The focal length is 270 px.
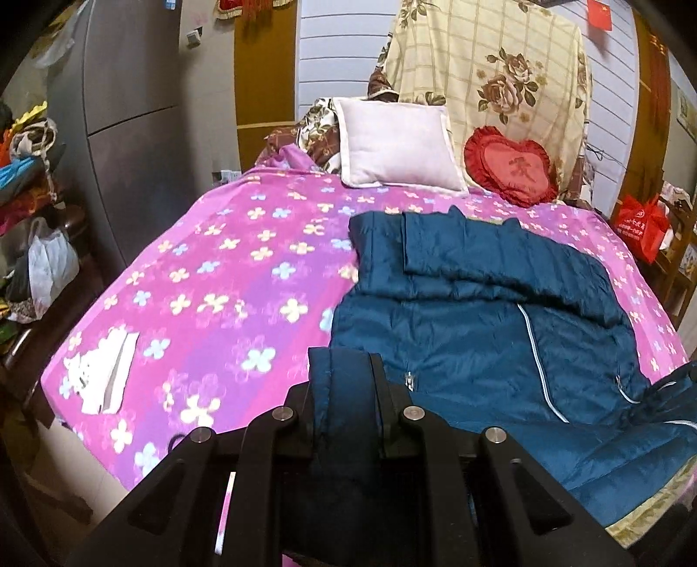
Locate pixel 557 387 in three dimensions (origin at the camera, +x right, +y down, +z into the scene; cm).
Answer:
(25.2, 11.5, 23.5)

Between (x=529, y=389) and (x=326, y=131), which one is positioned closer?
(x=529, y=389)

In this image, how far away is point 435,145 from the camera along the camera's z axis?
74.9 cm

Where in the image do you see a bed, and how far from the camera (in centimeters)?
(226,270), 41.3 centimeters

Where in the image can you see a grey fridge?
(126, 100)

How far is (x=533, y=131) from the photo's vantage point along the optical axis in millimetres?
788

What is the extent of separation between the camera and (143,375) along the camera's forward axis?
0.251 metres

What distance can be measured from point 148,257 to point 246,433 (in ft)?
1.782

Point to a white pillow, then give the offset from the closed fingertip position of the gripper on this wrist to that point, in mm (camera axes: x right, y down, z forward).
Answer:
(398, 144), offset (152, -488, 593)

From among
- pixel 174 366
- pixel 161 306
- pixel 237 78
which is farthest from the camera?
pixel 237 78

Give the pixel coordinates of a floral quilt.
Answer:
(492,56)

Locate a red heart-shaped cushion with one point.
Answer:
(509,167)

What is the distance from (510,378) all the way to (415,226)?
0.264 meters

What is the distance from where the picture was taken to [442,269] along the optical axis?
0.351m

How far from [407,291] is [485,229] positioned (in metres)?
0.195

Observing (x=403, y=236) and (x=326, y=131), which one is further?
(x=326, y=131)

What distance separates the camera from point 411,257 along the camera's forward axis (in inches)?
14.32

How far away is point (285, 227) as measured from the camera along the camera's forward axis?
52.2 cm

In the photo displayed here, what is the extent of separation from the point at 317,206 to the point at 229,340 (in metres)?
0.397

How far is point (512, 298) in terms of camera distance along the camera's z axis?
345 millimetres

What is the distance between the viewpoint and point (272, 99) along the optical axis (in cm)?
99.6

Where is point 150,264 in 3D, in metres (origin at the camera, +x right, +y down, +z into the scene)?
(-0.394, -0.055, 0.422)
